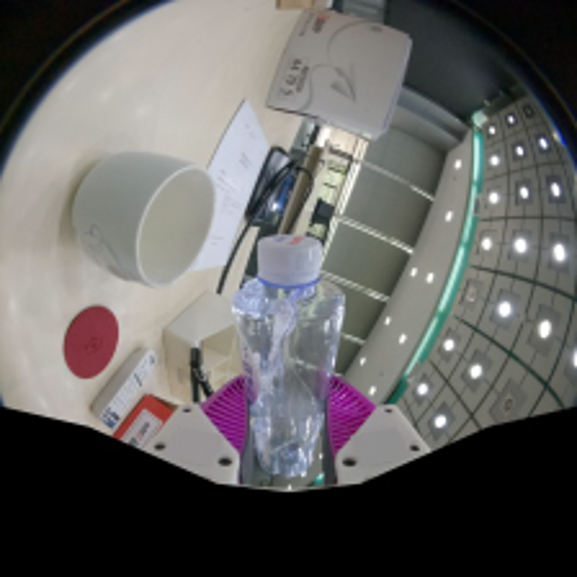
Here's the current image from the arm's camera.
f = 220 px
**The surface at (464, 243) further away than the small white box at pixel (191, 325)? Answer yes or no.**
Yes.

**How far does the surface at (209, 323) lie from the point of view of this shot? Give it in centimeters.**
37.6 cm.

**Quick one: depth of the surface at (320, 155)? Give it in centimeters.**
147.1 cm.

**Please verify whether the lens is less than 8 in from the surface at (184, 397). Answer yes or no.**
No.

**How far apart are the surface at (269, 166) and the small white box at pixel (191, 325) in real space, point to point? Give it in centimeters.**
38.4 cm.

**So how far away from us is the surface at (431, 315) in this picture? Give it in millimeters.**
3061 mm.

